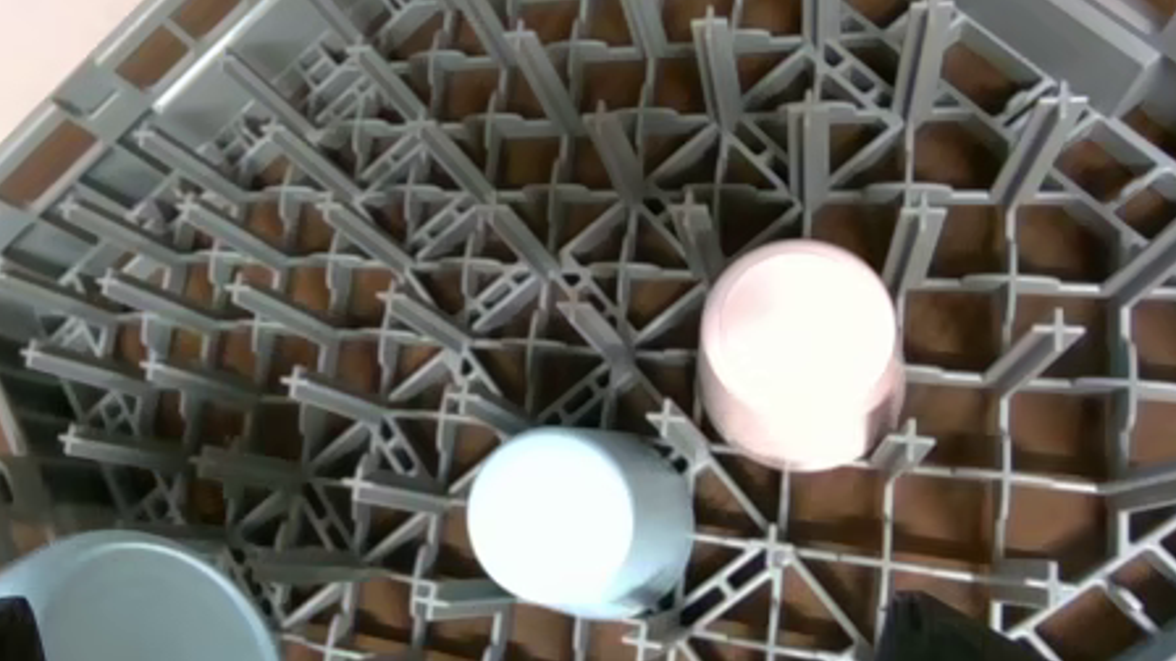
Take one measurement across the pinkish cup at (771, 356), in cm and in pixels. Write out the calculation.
Actual size ≈ 5.9 cm
Endpoints: (699, 356), (901, 356)
Size in pixels = 901 − 699 = 202 px
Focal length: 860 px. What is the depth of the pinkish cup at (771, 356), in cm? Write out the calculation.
Distance = focal length × actual size / size in pixels = 860 × 5.9 / 202 = 25.1 cm
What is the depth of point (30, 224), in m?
0.473
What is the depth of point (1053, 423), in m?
0.316
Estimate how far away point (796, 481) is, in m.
0.343
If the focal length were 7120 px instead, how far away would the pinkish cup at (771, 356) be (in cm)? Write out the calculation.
Distance = focal length × actual size / size in pixels = 7120 × 5.9 / 202 = 208.0 cm
